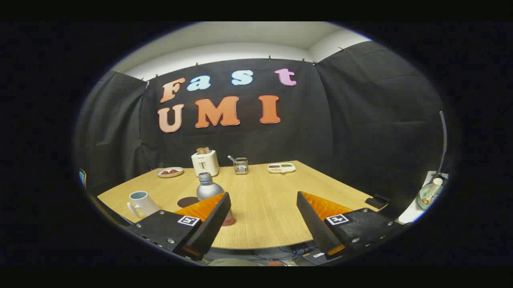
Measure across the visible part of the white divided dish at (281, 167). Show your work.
True span ≈ 17.5 cm
Edge pixels: (267, 168), (295, 168)
Span in pixels = 295 - 267 = 28 px
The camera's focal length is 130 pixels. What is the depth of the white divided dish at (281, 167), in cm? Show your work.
Depth = focal length * true span / span in pixels = 130 * 17.5 / 28 = 81.2 cm
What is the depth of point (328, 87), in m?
0.93
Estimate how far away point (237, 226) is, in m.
0.29
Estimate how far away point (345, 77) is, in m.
0.72
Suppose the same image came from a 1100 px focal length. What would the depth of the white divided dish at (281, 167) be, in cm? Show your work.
Depth = focal length * true span / span in pixels = 1100 * 17.5 / 28 = 687.5 cm
